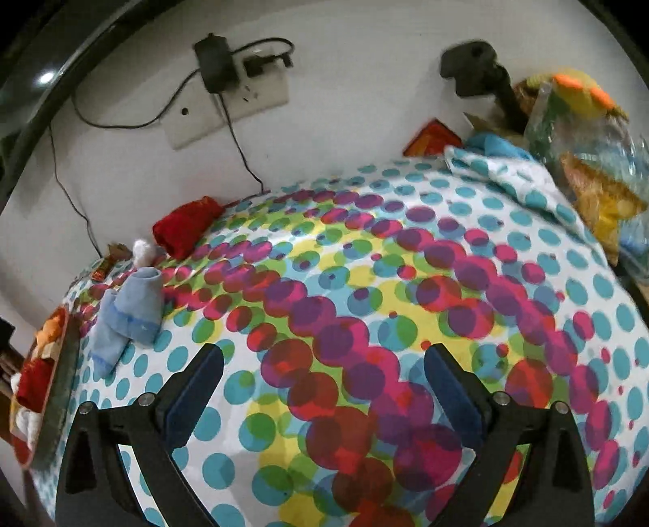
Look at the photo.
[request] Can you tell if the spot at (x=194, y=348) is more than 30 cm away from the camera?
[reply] No
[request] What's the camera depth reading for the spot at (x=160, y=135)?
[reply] Approximately 25 cm
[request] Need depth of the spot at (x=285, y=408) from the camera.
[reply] Approximately 13 cm
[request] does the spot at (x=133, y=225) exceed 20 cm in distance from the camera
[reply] Yes
